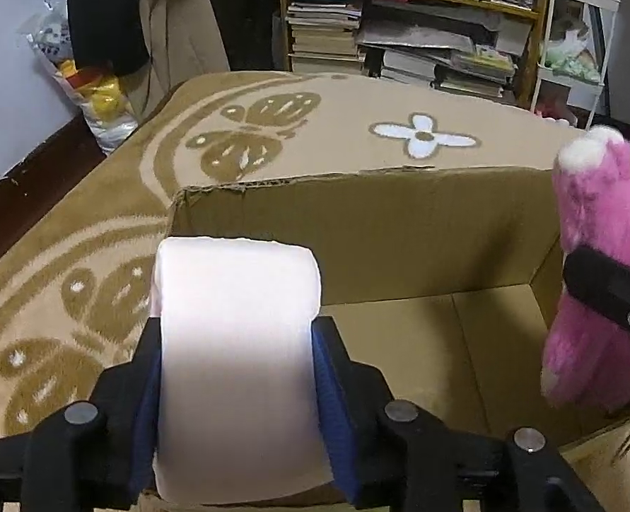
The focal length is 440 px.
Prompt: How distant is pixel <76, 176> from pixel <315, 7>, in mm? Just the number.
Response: 846

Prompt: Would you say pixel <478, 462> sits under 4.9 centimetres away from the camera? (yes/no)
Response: No.

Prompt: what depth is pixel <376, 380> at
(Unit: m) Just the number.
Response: 0.094

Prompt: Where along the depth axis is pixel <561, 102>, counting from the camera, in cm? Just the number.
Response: 111.9

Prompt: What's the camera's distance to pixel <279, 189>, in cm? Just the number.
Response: 20.6

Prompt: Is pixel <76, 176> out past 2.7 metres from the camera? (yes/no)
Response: No.

